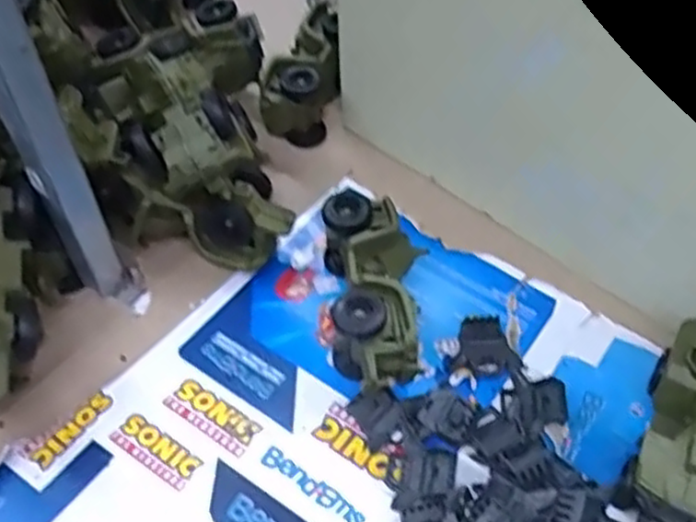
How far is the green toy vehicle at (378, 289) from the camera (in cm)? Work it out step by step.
Edge pixels: (351, 188), (367, 389)
Real size ≈ 18.1 cm
Apparent size = √((367 - 351)² + (389 - 188)²) = 202 px
Focal length ≈ 730 px
Depth = focal length × real size / apparent size = 730 × 18.1 / 202 = 65.4 cm
